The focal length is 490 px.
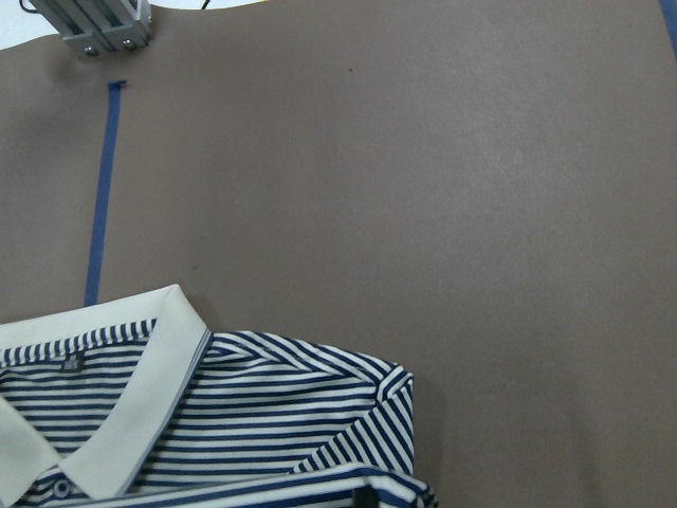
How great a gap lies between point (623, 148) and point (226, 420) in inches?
11.52

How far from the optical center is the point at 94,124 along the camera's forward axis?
1.235ft

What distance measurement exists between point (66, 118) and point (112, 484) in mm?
273

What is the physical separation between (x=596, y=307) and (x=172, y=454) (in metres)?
0.258

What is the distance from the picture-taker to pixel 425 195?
315 millimetres

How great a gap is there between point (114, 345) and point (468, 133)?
266 millimetres

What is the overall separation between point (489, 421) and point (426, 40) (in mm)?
260

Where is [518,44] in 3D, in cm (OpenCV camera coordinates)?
(12.4, -14.3, 33.8)

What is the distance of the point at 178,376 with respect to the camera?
0.971 ft

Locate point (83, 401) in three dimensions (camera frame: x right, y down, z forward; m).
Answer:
(-0.160, 0.093, 0.305)

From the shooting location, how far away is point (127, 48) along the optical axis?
1.272ft

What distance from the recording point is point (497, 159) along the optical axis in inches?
12.36

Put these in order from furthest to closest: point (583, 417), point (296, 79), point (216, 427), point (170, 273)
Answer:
point (296, 79)
point (170, 273)
point (216, 427)
point (583, 417)

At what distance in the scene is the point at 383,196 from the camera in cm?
31.9

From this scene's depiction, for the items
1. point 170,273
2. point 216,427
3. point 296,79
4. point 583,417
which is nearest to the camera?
point 583,417

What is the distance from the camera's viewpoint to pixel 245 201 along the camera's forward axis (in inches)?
13.15

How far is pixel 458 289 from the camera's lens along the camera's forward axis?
292 mm

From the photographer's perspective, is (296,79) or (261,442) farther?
(296,79)

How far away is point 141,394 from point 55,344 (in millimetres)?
71

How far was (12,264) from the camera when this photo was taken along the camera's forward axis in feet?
1.145

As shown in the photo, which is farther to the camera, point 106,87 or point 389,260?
point 106,87

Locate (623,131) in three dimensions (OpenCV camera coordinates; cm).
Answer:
(17.8, -7.6, 30.6)

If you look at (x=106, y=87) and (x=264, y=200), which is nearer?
(x=264, y=200)
